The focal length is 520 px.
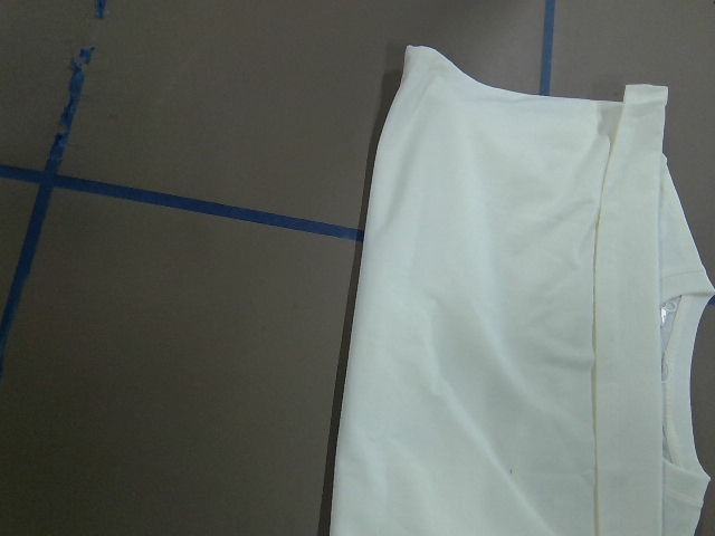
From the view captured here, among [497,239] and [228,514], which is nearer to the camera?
[228,514]

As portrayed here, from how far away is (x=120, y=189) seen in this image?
401mm

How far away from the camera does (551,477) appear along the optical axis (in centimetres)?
41.4

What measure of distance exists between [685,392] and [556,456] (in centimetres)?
13.7

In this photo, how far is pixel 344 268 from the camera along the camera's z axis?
1.378 ft

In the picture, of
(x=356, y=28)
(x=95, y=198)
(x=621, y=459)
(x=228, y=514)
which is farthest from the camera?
(x=356, y=28)

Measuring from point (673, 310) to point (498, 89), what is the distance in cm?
25.4

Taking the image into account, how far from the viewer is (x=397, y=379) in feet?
1.33

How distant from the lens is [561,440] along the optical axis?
0.42 meters

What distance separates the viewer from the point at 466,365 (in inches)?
16.43

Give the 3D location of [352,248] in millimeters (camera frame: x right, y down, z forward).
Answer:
(-5, -18, 424)

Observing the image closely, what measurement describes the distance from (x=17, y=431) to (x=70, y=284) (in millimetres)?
107

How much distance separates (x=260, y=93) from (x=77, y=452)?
12.13 inches

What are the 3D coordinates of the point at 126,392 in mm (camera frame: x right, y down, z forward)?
(-167, 88, 375)

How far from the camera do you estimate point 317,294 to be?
1.352 ft

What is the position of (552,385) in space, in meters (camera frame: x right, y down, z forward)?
(0.160, 0.095, 0.429)

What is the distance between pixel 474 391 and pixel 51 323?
1.055ft

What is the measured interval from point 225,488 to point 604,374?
1.044ft

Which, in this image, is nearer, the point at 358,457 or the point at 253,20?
the point at 358,457

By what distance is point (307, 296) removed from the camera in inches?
16.16

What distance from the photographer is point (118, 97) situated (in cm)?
41.4

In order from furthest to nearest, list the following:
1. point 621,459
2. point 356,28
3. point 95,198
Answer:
point 356,28, point 621,459, point 95,198
